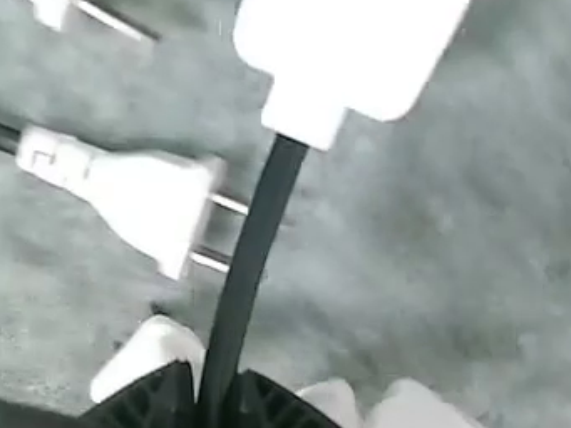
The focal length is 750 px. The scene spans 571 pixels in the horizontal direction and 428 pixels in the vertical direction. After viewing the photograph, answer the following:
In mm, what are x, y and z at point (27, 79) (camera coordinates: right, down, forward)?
(-50, -26, 146)

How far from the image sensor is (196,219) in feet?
0.486

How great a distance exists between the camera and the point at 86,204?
15.8 centimetres

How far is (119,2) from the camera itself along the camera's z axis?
13.8 centimetres

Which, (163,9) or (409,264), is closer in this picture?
(163,9)

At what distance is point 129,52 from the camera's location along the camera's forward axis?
0.142 metres

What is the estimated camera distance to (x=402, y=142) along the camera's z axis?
0.480ft

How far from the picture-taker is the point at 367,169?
5.89 inches

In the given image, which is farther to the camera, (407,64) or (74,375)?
(74,375)

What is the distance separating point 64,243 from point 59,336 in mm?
26

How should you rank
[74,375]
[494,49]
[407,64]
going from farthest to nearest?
[74,375] > [494,49] > [407,64]

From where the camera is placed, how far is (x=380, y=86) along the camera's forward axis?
107 mm

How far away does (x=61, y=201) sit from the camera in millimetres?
158

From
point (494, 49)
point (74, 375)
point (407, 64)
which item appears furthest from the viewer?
point (74, 375)

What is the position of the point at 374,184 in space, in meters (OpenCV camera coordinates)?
(0.018, -0.006, 0.151)

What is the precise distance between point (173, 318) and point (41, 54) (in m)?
0.063

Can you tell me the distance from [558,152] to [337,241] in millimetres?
46

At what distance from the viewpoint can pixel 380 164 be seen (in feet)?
0.488

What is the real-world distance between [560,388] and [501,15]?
0.085 metres

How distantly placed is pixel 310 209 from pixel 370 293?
0.024 meters

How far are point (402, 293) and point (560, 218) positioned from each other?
35 mm

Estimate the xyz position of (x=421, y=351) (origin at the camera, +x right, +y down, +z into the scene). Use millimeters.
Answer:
(30, 31, 168)

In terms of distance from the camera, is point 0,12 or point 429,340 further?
point 429,340
